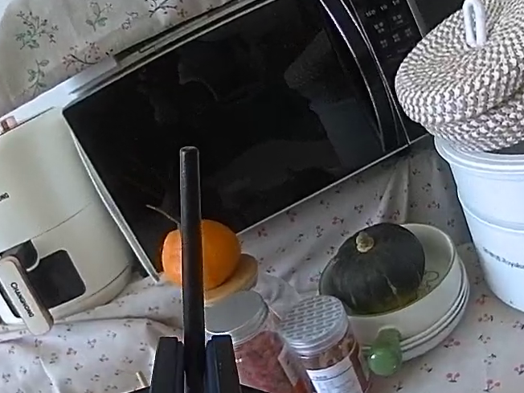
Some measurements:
If the robot was trying to centre the green squash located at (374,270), did its aim overshoot to the left?
Yes.
For the shortest reach from an image edge to the green squash, should the arm enter from the left or right edge?
Right.
